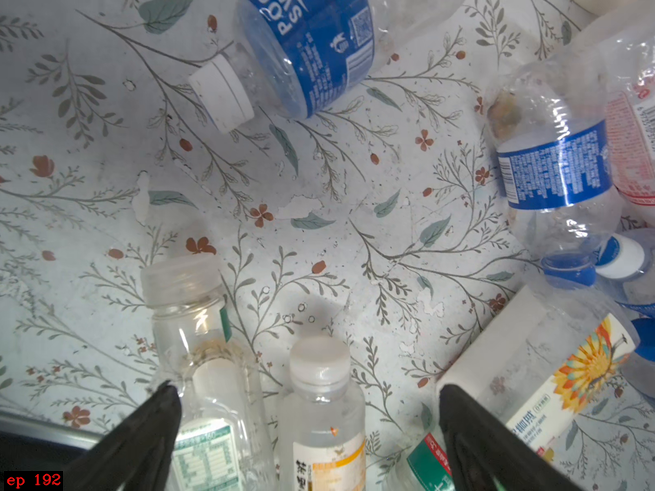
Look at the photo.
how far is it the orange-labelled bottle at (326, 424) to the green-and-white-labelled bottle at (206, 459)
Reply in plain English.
The distance is about 0.064 m.
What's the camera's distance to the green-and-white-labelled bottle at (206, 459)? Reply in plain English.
About 0.136 m.
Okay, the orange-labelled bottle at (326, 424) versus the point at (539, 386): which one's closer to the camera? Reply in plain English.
The orange-labelled bottle at (326, 424) sits closer.
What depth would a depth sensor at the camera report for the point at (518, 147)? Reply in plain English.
Close to 0.193 m.
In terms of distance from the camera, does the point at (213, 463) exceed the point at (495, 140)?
no
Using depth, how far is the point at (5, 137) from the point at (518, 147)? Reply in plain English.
About 0.315 m apart.
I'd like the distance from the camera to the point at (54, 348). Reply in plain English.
It's about 0.164 m away.
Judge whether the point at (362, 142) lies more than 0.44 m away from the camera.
no
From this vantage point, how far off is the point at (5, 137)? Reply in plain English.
Maybe 0.145 m.
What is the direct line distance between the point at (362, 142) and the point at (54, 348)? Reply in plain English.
approx 0.239 m
